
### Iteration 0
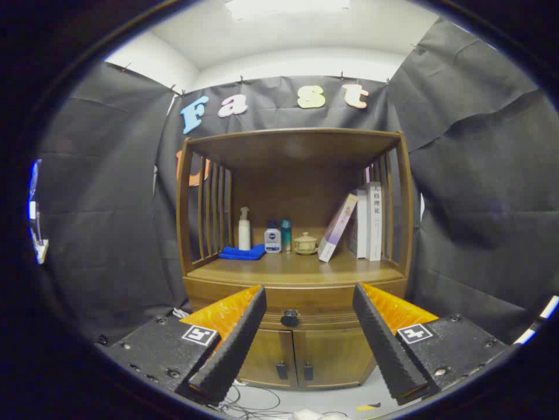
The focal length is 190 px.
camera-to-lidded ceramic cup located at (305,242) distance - 64cm.
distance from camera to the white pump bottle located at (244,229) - 70cm.
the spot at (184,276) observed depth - 41cm.
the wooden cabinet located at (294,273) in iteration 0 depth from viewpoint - 45cm.

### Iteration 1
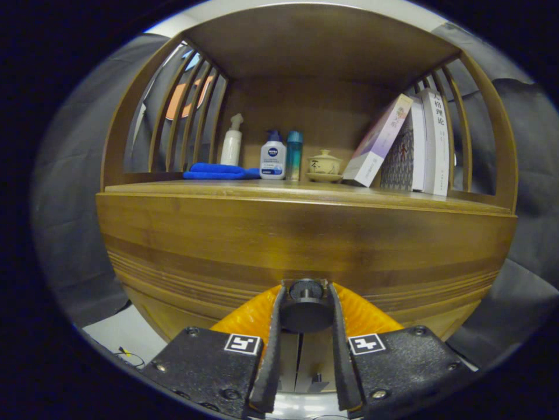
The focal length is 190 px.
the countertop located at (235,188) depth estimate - 14cm.
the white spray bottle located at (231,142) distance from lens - 43cm.
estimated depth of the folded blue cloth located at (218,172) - 35cm.
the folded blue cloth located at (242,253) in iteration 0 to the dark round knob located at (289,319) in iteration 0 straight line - 33cm.
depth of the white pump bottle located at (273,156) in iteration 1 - 42cm.
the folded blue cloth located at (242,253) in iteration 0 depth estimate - 60cm.
